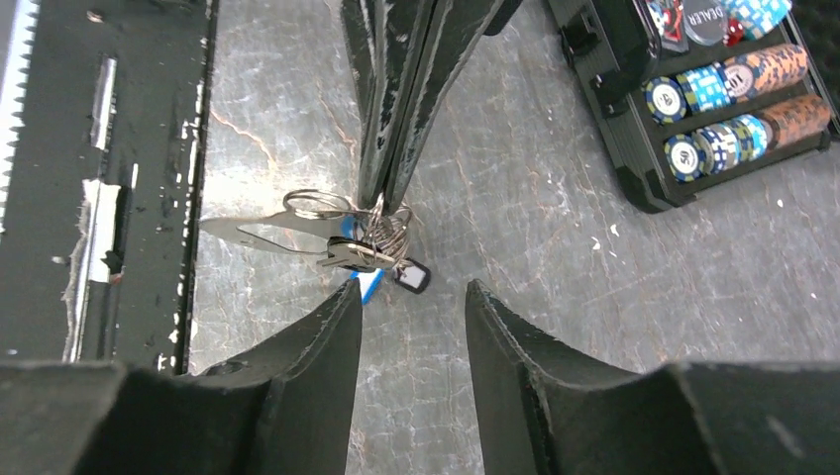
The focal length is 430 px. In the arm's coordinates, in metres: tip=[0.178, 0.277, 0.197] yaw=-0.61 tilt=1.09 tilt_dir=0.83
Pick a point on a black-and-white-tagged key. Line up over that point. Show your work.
Black-and-white-tagged key: at (412, 277)
Spot straight below the gripper: (359, 304)
Error right in the image ≈ 0.041 m
Error up in the image ≈ 0.021 m
Image right, in the arm's axes = (cos(yaw), sin(yaw)) = (cos(-0.61), sin(-0.61)) = (0.820, -0.573)
Image up, in the arm's axes = (-sin(yaw), cos(yaw)) = (0.573, 0.820)
Move = error right × image right + error up × image up = 0.041 × (0.820, -0.573) + 0.021 × (0.573, 0.820) = (0.046, -0.006) m
Goal = tip + move = (0.178, 0.277) + (0.046, -0.006) = (0.224, 0.271) m
Distance to move = √(0.046² + (-0.006)²) = 0.046 m
Lined up already (within 0.02 m)? 0.046 ≥ 0.02, so no
